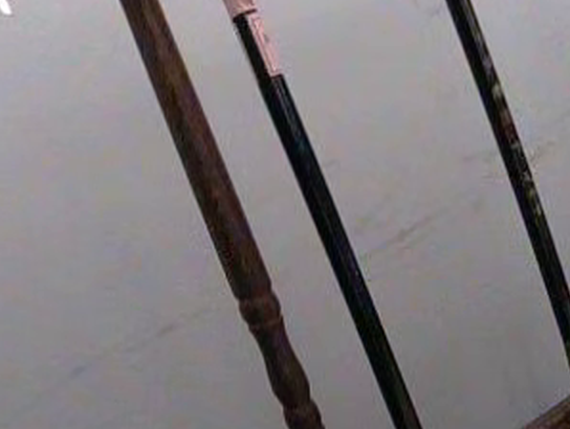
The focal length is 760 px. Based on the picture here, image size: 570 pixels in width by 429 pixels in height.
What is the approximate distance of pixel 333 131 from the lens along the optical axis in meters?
0.428

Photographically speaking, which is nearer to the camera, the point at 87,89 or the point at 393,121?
the point at 87,89

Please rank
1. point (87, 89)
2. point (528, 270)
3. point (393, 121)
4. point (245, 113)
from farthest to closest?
point (528, 270) > point (393, 121) > point (245, 113) > point (87, 89)

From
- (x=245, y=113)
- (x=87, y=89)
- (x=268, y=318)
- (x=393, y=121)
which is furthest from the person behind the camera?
(x=393, y=121)

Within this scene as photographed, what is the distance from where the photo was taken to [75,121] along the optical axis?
368 mm

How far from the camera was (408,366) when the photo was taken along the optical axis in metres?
0.454

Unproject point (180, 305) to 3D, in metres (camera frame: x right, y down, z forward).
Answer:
(-0.055, 0.048, 0.394)

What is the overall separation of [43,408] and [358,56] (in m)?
0.254

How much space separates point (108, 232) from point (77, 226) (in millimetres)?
16

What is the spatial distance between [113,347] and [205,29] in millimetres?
169

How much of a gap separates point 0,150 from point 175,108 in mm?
168

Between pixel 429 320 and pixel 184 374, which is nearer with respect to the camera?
pixel 184 374

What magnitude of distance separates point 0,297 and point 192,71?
14.8cm

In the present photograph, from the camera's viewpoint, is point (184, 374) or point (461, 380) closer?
point (184, 374)

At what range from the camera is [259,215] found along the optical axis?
41.1 centimetres

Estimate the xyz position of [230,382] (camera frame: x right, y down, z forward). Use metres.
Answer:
(-0.030, 0.092, 0.407)

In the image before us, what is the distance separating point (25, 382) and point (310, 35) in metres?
0.235

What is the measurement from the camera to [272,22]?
1.345 ft

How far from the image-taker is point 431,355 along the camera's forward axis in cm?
46.0

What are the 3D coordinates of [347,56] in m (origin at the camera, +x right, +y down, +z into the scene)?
(0.033, -0.086, 0.430)

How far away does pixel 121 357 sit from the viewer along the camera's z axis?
0.381 meters

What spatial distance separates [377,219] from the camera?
1.450 ft

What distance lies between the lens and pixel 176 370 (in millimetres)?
394
